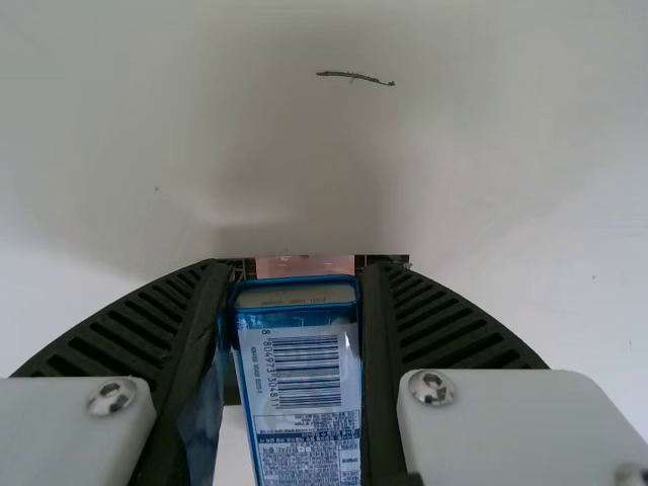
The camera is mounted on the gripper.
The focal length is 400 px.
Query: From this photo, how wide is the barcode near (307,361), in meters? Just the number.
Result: 0.018
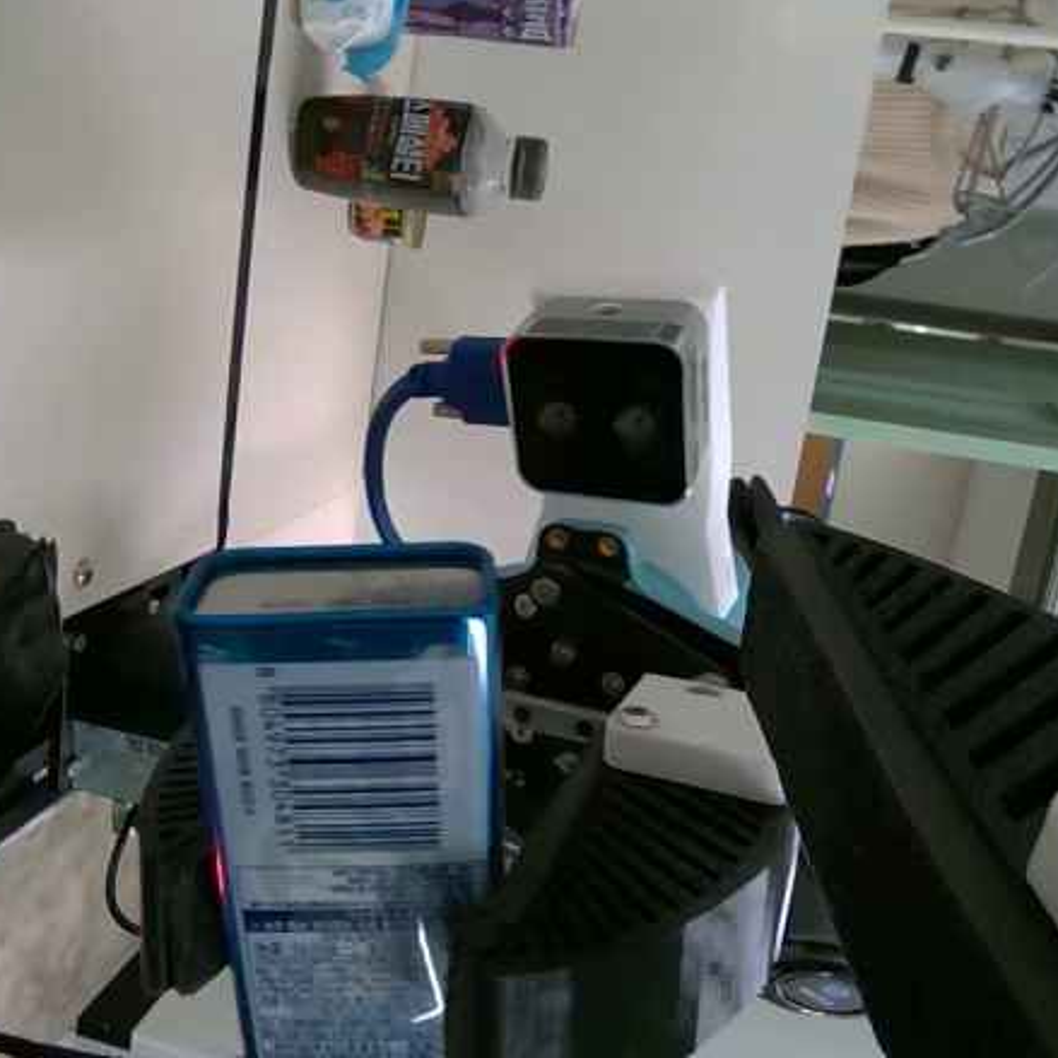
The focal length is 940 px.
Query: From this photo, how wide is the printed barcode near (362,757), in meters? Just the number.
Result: 0.018
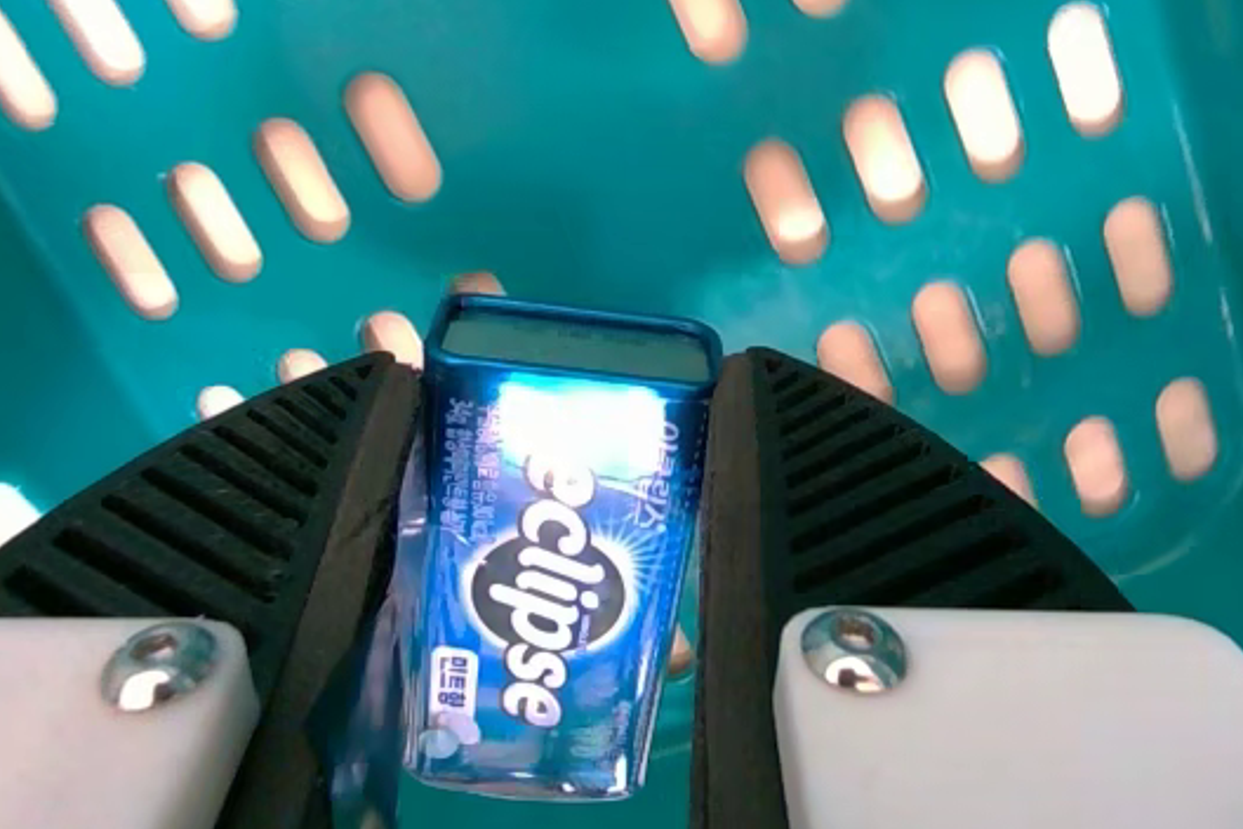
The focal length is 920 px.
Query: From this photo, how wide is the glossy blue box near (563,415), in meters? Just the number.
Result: 0.035
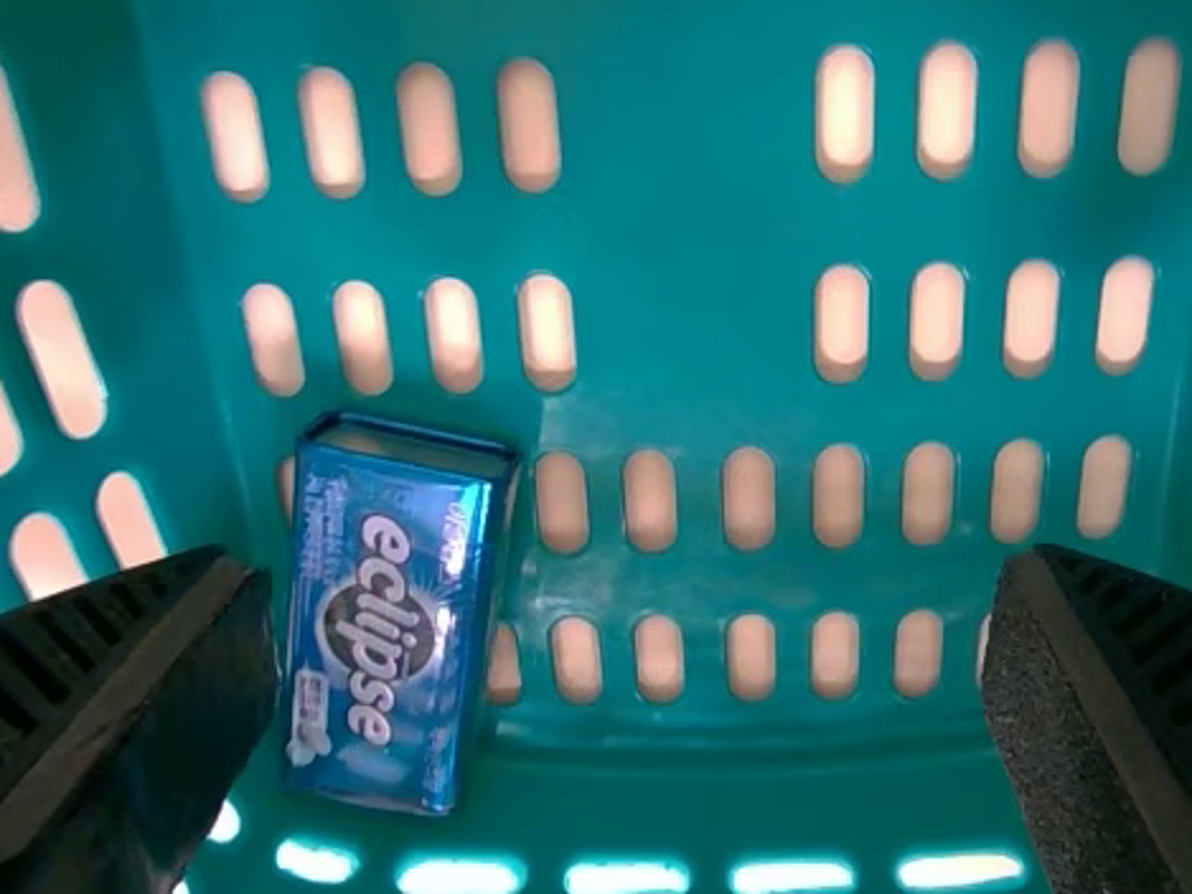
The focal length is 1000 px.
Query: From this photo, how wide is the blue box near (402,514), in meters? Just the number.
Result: 0.039
